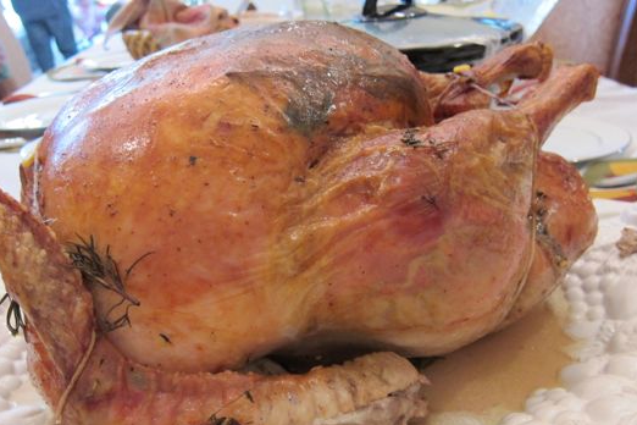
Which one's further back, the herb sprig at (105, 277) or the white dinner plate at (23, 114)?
the white dinner plate
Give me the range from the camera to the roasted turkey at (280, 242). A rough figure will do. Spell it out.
five hundred ninety-one millimetres
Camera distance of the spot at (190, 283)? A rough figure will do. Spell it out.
five hundred seventy-eight millimetres
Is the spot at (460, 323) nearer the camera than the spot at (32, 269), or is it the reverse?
the spot at (32, 269)
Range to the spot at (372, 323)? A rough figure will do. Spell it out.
six hundred thirty-four millimetres
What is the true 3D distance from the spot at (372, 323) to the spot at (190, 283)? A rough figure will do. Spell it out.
one hundred twenty-five millimetres
